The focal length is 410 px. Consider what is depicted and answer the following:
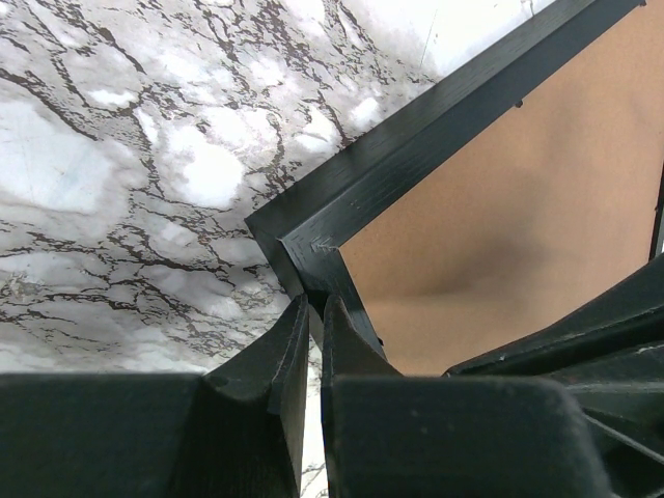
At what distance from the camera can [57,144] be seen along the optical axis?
107 mm

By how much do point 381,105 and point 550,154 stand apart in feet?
0.37

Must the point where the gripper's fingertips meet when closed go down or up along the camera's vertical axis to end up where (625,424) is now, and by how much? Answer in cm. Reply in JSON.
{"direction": "down", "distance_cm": 3.8}

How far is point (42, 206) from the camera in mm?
110

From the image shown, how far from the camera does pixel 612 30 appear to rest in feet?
0.74

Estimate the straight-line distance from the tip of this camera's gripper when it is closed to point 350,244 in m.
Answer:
0.03

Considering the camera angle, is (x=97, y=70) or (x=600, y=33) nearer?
(x=97, y=70)

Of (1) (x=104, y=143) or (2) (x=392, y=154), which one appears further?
(2) (x=392, y=154)

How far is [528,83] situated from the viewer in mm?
176

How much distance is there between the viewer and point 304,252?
5.33 inches

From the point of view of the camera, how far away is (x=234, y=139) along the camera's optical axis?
13.6cm

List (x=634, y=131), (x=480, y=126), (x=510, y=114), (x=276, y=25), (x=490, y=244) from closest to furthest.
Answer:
(x=276, y=25) < (x=480, y=126) < (x=510, y=114) < (x=490, y=244) < (x=634, y=131)

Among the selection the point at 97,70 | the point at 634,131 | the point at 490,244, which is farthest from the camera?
the point at 634,131

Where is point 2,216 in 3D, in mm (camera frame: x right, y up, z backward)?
(-87, 10, -105)

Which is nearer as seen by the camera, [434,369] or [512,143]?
[512,143]

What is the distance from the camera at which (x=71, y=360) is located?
12.7 centimetres

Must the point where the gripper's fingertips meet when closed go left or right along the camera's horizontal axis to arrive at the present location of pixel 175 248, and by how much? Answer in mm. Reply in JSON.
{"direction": "left", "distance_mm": 47}

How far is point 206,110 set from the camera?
0.418 feet

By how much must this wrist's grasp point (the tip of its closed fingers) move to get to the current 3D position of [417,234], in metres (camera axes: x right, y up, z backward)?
(0.042, 0.027, -0.026)

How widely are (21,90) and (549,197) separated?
0.24 m

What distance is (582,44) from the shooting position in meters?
0.19

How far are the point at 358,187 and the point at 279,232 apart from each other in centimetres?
3.2

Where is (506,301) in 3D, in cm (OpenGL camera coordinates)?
(10.3, -2.9, -24.4)

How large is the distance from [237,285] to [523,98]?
0.521 ft

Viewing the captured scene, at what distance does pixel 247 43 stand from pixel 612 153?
0.26 m

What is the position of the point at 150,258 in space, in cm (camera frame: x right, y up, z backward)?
(-6.0, -0.2, -13.1)

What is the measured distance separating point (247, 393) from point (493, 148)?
0.554ft
